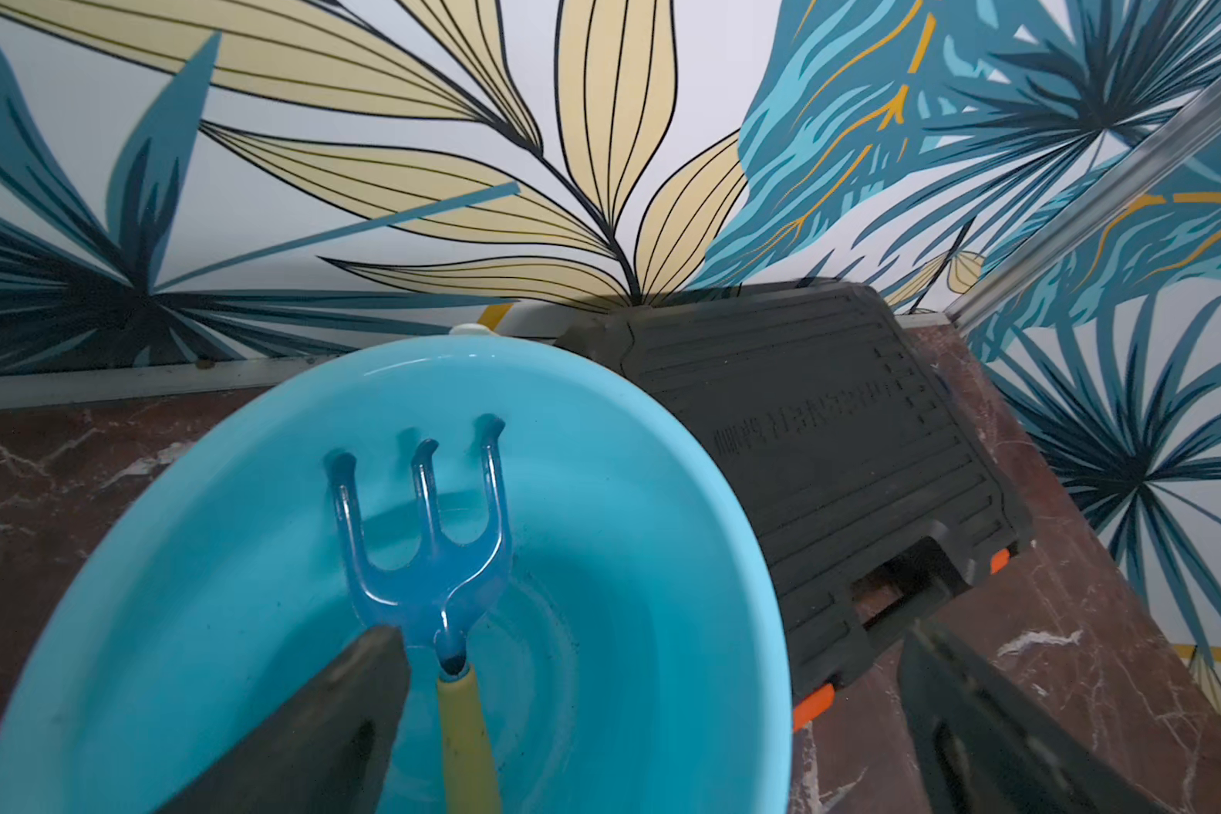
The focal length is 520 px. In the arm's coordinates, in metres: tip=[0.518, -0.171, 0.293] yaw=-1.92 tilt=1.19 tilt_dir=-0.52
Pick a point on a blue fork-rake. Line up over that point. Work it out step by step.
Blue fork-rake: at (427, 529)
Spot straight below the gripper: (481, 742)
Offset right in the picture ≈ -0.046 m
Offset up in the picture ≈ 0.071 m
Picture right, in the arm's axes = (cos(yaw), sin(yaw)) = (cos(-1.92), sin(-1.92)) = (-0.342, -0.940)
Picture up, in the arm's axes = (-sin(yaw), cos(yaw)) = (0.940, -0.342)
Move = offset right * picture right + offset up * picture up = -0.046 * (-0.342, -0.940) + 0.071 * (0.940, -0.342) = (0.082, 0.019) m
Target = tip + move = (0.518, -0.171) + (0.082, 0.019) = (0.600, -0.152) m
Distance to move = sqrt(0.082^2 + 0.019^2) = 0.084 m
Lined up before moving (within 0.02 m)? 0.084 >= 0.02, so no
